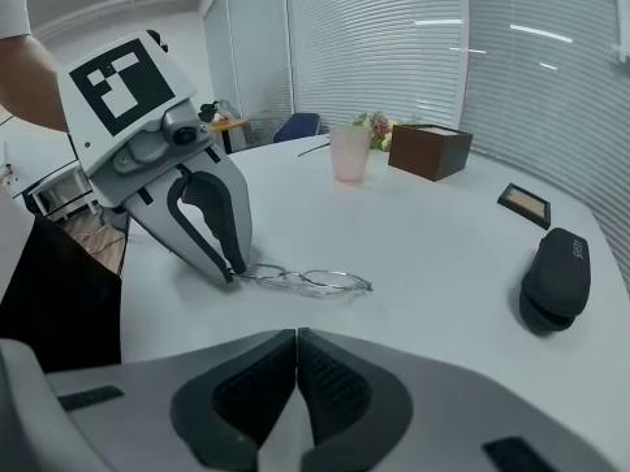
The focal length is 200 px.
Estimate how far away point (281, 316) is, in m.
0.158
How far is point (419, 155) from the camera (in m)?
0.359
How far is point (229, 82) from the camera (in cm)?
215.1
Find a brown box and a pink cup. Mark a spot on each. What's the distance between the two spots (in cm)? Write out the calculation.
Brown box: pixel (430, 147), depth ≈ 33.2 cm
Pink cup: pixel (350, 152), depth ≈ 32.8 cm
Offset in the image plane ≈ 17.5 cm
Depth offset = 33.2 − 32.8 = 0.4 cm
Total distance = √(offset in the image plane² + depth offset²) = √(17.5² + 0.4²) = 17.5 cm
